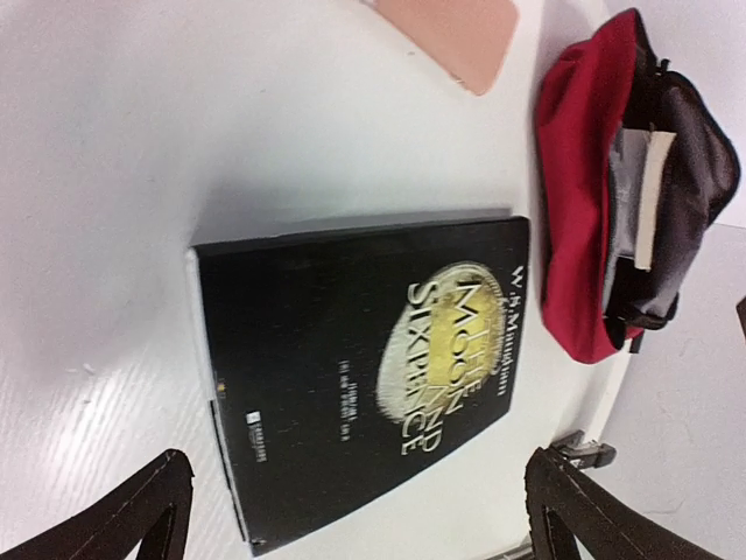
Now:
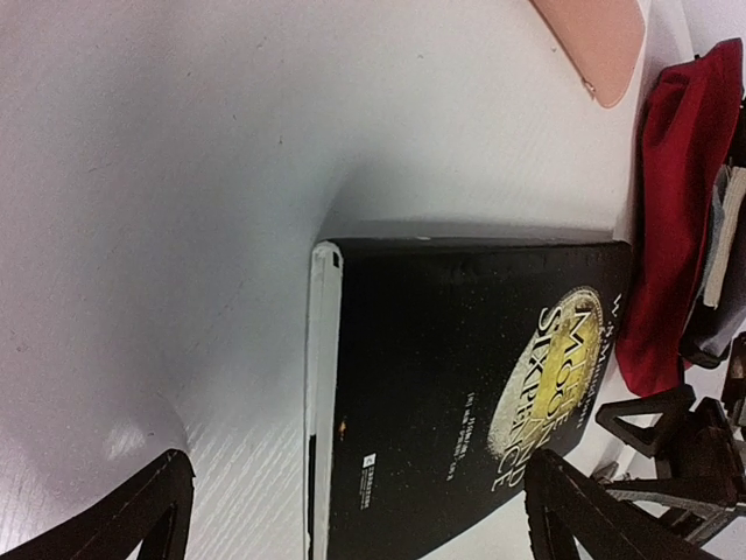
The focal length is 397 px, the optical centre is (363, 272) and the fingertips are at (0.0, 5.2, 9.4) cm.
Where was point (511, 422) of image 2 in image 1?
[403, 389]
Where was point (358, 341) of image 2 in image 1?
[220, 319]
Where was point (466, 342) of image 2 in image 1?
[326, 317]
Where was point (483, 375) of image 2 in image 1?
[353, 345]
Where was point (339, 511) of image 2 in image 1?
[238, 462]
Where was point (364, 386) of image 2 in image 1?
[232, 354]
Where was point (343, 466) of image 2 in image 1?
[229, 420]
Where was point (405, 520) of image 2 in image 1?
[309, 477]
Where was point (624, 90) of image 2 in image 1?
[496, 76]
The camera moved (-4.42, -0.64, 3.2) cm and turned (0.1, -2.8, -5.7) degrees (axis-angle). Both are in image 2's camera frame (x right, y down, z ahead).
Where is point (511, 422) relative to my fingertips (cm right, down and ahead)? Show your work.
In image 1: (403, 389)
Lens distortion: too large to triangulate
Estimated depth ≈ 16.6 cm
Right of the camera ≈ 6.8 cm
Down from the camera ≈ 6.9 cm
Offset = (right, down, depth) - fingertips = (6.8, 6.9, 16.6) - (0.0, 5.2, 9.4) = (6.8, 1.7, 7.2) cm
Would closing now pinch that exact spot? no
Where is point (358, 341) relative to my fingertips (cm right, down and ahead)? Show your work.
In image 1: (220, 319)
Lens distortion: small
Corrected for the turn = (220, 319) rotated by (-0.1, 2.8, 5.7) degrees = (238, 306)
Disparity in x = 238 - 358 = -120 px
Pixels from centre = 238 - 363 = -125 px
Depth = (focal length * move right - pixels from centre * move ahead) / disparity = (397 * (-4.42) - (-125) * 3.2) / (-120) = (-1754.74 - (-400)) / (-120) = -1354.74 / (-120) = 11.3 cm
Right of the camera = (x - centre x) * depth / focal length = (358 - 363) * 11.3 / 397 = -0.1 cm
Down from the camera = (y - centre y) * depth / focal length = (341 - 272) * 11.3 / 397 = 2.0 cm
Offset = (right, down, depth) - fingertips = (-0.1, 2.0, 11.3) - (0.0, 5.2, 9.4) = (-0.1, -3.2, 1.9) cm
Would closing now pinch that exact spot? no
